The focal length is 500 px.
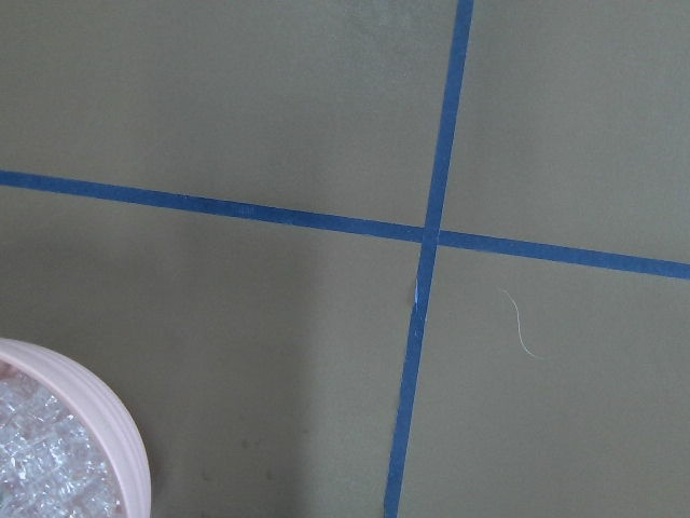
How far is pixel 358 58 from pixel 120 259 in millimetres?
205

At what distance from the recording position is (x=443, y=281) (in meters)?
0.33

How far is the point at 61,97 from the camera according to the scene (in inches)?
12.90

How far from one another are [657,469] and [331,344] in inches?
9.11

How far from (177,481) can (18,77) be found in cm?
28.9

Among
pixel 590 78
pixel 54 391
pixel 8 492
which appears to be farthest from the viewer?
pixel 590 78

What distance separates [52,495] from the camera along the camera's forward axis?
0.913 feet

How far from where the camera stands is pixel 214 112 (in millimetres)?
326

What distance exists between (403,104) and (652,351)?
23.0 centimetres

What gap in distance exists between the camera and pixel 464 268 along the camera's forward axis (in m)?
0.33

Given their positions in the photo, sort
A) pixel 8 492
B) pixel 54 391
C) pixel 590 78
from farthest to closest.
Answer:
pixel 590 78 → pixel 8 492 → pixel 54 391

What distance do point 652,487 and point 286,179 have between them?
31.7 centimetres

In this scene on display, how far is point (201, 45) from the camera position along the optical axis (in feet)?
1.07

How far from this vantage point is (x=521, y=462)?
0.33 m

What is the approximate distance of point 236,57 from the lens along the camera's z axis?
1.066ft

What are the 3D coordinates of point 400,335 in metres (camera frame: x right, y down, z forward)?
(0.036, 0.051, 0.329)

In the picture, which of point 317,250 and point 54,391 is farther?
point 317,250

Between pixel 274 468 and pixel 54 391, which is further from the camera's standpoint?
pixel 274 468

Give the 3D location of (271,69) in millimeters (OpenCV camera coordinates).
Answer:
(-49, -122, 325)

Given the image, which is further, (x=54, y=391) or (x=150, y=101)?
(x=150, y=101)

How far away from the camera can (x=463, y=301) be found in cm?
32.8

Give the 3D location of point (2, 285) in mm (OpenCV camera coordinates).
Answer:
(-230, 19, 332)

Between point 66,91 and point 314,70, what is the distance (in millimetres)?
164
